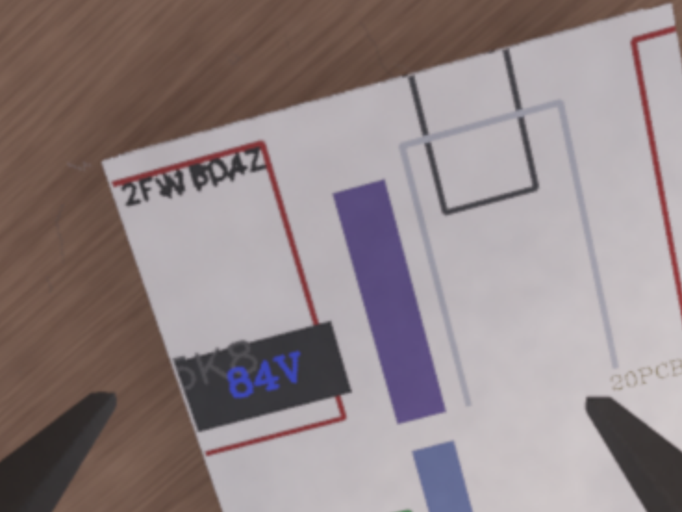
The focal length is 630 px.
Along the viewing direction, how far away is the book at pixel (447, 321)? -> 18 cm.
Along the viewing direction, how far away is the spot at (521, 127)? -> 17 cm.
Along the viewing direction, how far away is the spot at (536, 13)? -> 17 cm.
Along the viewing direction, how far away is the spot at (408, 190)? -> 17 cm.
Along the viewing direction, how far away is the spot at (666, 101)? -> 17 cm.
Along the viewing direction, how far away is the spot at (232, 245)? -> 18 cm.
